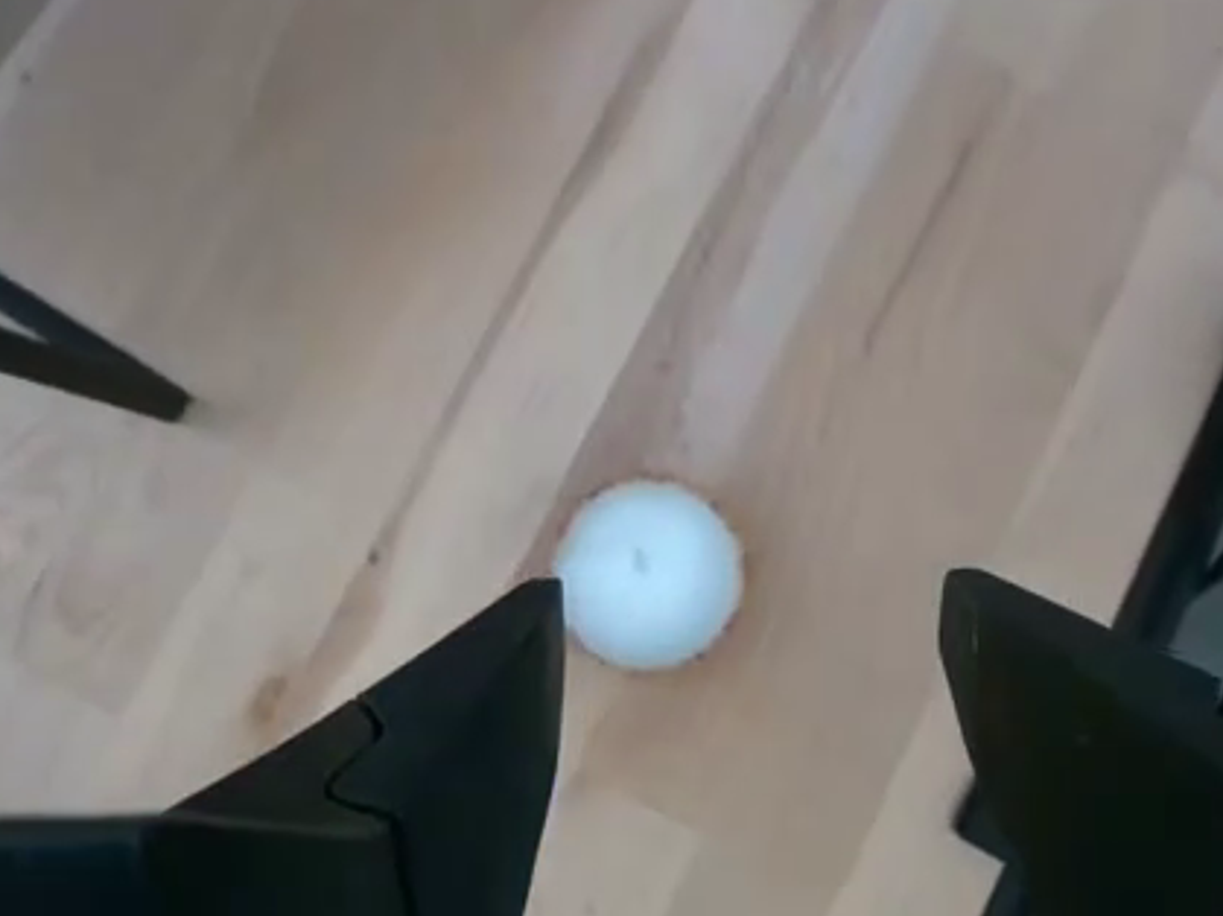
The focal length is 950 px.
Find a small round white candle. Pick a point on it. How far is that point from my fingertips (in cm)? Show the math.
Where the fingertips would meet: pixel (746, 606), depth: about 11.0 cm
Small round white candle: pixel (652, 576), depth: about 28.5 cm
Ahead = object depth - fingertip depth = 28.5 - 11.0 = 17.5 cm
Right of the fingertips: about -1.2 cm
Down from the fingertips: about 2.1 cm
Distance = sqrt(ahead^2 + right^2 + down^2) = sqrt(17.5^2 + (-1.2)^2 + 2.1^2) = 17.7 cm
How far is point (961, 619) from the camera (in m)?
0.100
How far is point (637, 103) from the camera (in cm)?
33.2
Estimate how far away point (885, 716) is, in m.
0.310
